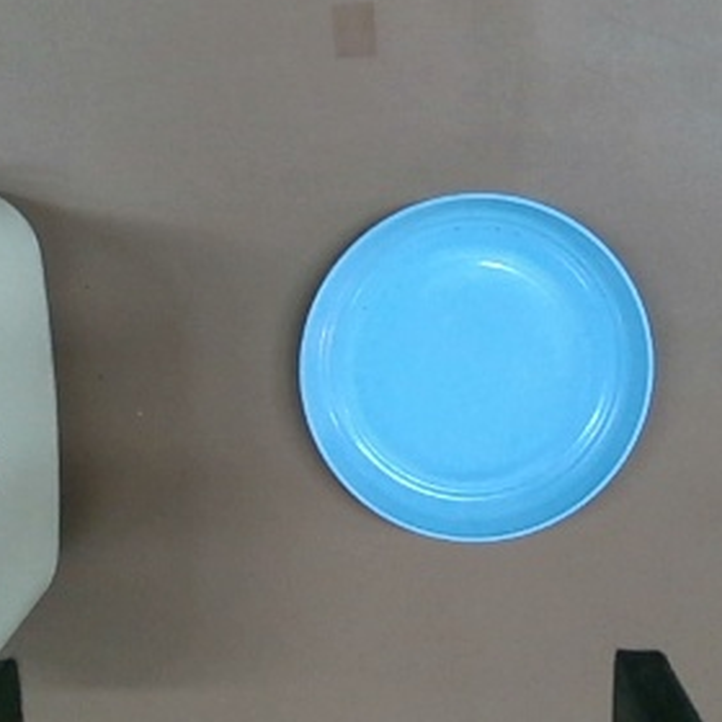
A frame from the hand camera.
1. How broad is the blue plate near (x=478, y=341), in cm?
Approx. 19.9cm.
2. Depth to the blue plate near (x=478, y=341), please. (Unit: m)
Approx. 0.573m.
